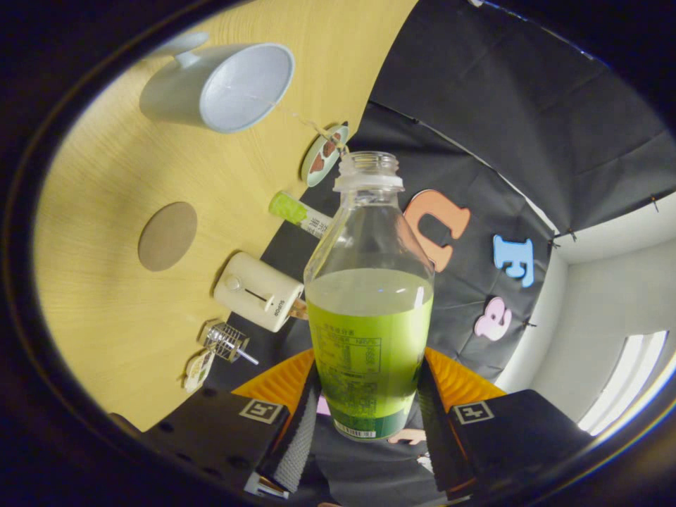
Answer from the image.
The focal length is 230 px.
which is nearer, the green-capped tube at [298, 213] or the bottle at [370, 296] bottle
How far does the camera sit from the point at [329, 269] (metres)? 0.095
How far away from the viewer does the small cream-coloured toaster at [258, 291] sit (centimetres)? 46.5
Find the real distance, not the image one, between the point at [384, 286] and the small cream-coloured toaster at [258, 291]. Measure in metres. 0.432
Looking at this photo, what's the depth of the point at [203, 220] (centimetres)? 36.6
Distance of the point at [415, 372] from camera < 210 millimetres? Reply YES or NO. YES.
